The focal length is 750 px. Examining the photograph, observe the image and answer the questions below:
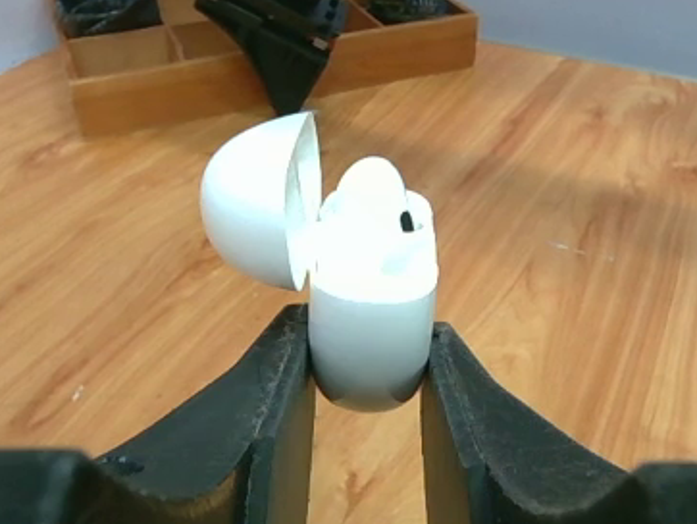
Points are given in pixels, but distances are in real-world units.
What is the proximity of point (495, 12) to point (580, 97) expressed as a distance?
22.4cm

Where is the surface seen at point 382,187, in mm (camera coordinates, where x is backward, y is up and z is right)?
(-126, 13, 6)

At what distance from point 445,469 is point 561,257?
1.256 feet

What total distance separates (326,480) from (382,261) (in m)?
0.239

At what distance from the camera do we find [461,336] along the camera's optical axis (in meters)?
0.404

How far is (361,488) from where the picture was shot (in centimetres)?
33.0

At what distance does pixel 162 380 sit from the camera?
0.384 metres

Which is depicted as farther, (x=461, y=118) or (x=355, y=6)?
(x=355, y=6)

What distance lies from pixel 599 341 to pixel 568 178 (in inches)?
6.54

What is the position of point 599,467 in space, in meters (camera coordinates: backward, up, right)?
(-0.076, -0.021, 0.026)

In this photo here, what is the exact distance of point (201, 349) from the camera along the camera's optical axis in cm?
40.0

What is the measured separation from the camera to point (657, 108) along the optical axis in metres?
0.610

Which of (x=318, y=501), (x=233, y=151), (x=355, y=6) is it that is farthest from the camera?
(x=355, y=6)

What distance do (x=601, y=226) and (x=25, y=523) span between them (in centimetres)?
48.1

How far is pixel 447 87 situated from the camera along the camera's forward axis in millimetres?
648

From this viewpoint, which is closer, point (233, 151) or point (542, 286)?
point (233, 151)

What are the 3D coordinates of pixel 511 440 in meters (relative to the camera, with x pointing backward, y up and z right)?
(-0.085, -0.020, 0.018)

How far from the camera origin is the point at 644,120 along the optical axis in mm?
594

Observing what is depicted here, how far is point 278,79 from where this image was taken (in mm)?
558

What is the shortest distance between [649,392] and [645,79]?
380 mm

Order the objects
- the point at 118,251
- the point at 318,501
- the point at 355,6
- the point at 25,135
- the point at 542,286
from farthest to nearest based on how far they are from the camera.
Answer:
the point at 355,6, the point at 25,135, the point at 118,251, the point at 542,286, the point at 318,501

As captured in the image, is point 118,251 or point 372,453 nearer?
point 372,453

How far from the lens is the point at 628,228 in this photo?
1.566 ft
